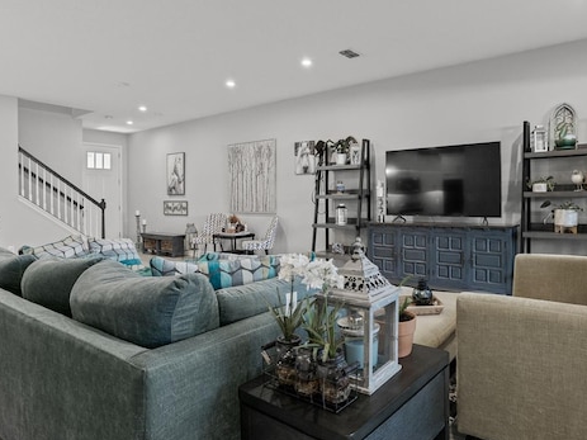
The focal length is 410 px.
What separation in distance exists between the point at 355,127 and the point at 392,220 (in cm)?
144

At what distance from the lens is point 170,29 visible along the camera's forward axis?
13.1 feet

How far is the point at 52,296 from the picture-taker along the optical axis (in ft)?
5.85

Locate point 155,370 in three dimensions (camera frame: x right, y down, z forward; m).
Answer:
(-0.36, 0.40, 1.16)

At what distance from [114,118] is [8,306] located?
7.08 meters

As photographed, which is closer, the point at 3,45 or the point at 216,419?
the point at 216,419

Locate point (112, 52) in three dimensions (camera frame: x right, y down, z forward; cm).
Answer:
(-194, -182, 463)

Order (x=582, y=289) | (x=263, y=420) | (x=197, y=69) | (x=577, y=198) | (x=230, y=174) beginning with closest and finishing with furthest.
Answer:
1. (x=263, y=420)
2. (x=582, y=289)
3. (x=577, y=198)
4. (x=197, y=69)
5. (x=230, y=174)

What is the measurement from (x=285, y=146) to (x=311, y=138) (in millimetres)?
524

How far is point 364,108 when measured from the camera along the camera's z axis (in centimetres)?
562

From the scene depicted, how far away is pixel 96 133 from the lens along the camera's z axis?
30.5 ft

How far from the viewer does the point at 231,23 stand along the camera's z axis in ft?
12.5

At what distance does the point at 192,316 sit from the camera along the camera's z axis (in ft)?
4.43

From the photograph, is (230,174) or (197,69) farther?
(230,174)

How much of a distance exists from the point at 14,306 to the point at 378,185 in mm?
4386

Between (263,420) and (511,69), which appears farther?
(511,69)

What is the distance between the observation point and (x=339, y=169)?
5662 millimetres

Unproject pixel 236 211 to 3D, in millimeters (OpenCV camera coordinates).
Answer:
(-995, -167, 7524)

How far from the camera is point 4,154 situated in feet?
21.5

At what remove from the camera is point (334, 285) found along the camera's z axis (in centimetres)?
121

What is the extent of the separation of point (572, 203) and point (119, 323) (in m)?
4.33

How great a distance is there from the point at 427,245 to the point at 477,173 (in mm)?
1001

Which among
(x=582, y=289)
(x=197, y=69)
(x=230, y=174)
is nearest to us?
(x=582, y=289)
